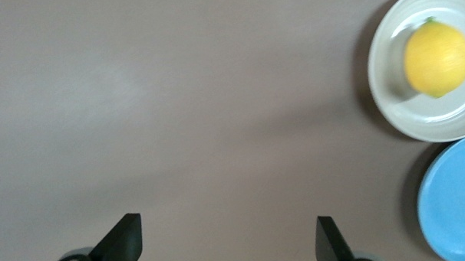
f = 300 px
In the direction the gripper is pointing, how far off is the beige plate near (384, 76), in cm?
21.5 cm ahead.

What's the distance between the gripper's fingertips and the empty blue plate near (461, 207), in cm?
Approximately 39.5 cm.

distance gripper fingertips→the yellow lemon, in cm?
The gap is 29.3 cm.

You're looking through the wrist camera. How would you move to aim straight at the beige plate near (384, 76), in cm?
18.0 cm right and 9.5 cm up in the gripper frame.

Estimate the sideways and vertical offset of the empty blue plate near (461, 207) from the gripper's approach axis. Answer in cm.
To center the empty blue plate near (461, 207) on the tool axis, the gripper moves 30.5 cm right and 8.2 cm down.

